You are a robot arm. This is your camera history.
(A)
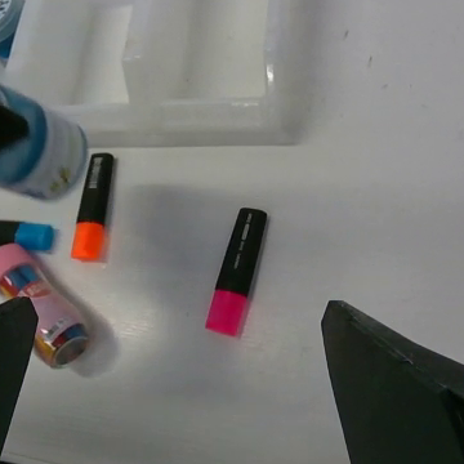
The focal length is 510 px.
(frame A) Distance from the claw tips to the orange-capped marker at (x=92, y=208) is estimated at 330 mm.
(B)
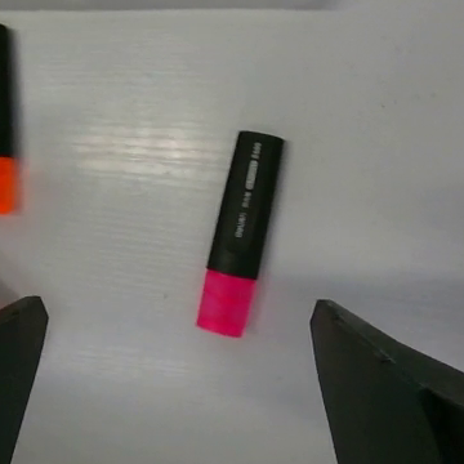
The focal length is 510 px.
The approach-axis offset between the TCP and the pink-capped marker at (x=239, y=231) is 88 mm.
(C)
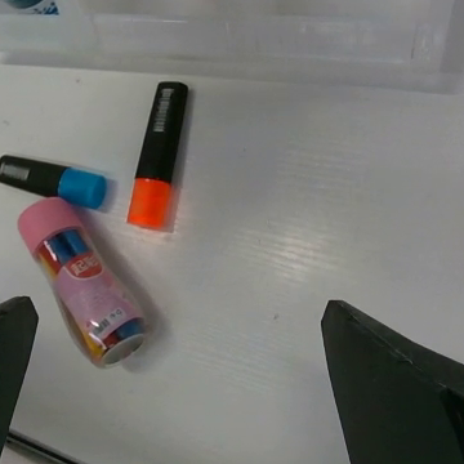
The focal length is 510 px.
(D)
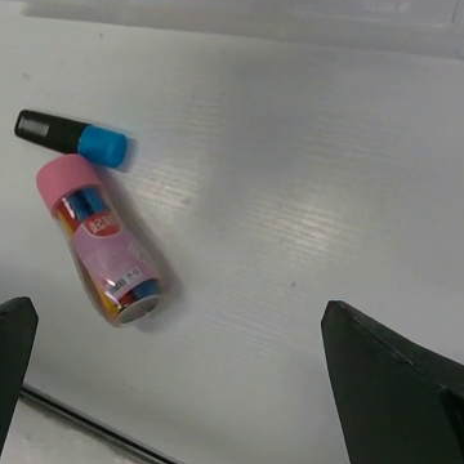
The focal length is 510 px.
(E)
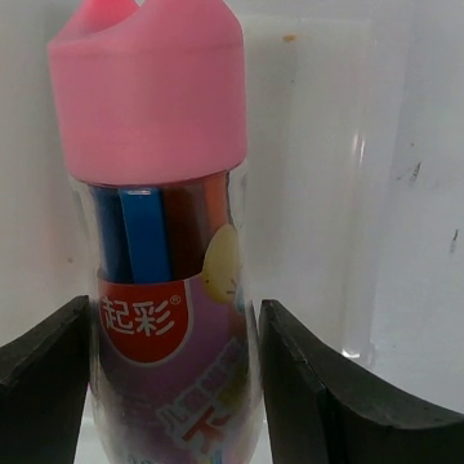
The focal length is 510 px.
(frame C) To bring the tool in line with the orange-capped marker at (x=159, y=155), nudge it left.
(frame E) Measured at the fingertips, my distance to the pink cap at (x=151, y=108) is 63 mm.
